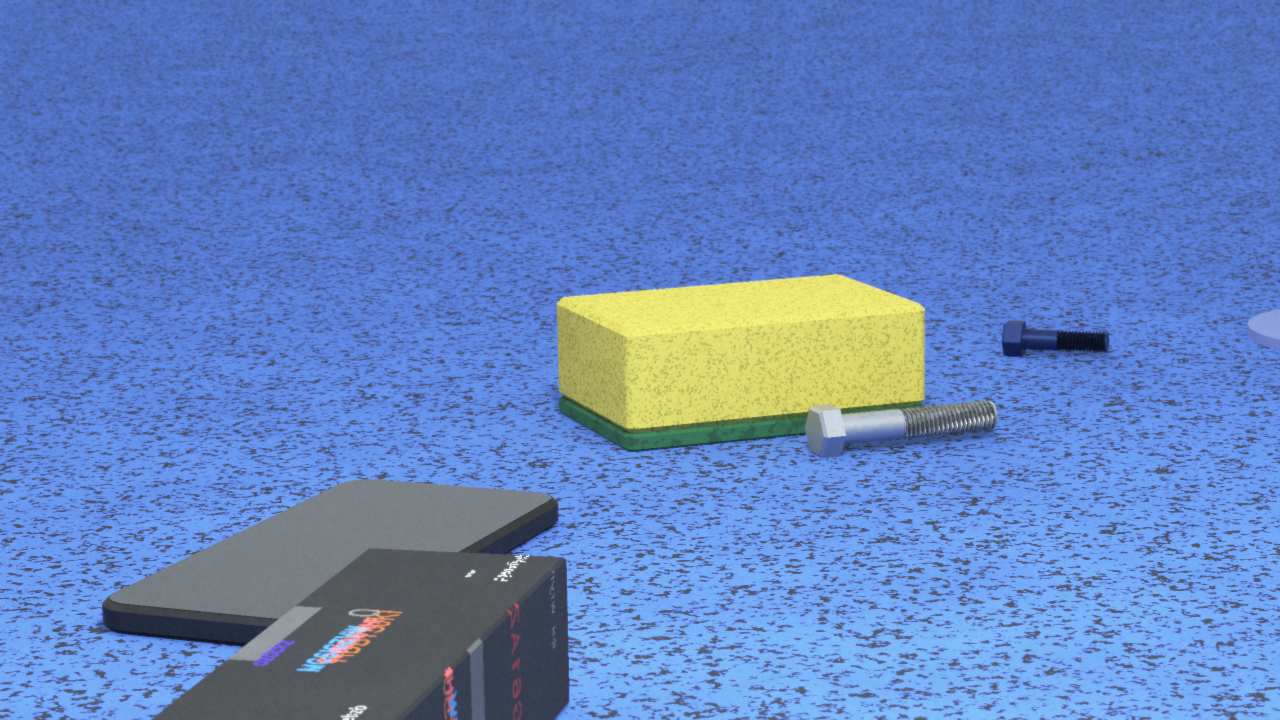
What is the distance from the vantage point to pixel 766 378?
1.031 m

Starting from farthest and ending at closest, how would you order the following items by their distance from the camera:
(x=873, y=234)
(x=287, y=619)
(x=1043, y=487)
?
(x=873, y=234)
(x=1043, y=487)
(x=287, y=619)

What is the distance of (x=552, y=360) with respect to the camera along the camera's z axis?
1.174 m

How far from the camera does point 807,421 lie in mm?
1013

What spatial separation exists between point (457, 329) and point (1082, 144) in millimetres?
625

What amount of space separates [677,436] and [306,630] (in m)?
0.348

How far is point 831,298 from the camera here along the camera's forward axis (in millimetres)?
1062

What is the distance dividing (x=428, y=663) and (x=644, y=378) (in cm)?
36.2

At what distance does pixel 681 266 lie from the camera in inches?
54.28

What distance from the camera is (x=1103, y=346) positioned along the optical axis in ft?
3.788

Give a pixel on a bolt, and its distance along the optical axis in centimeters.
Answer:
[1049, 340], 116.0 centimeters

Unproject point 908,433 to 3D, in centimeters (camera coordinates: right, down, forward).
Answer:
(8.7, 2.4, 101.7)

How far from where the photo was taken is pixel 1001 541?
899mm

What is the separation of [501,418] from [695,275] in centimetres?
29.5

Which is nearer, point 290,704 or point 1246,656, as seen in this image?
point 290,704

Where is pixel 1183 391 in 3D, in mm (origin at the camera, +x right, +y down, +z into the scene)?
(191, 11, 1099)

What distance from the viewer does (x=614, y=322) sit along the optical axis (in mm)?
1026

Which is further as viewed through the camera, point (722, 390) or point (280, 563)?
point (722, 390)
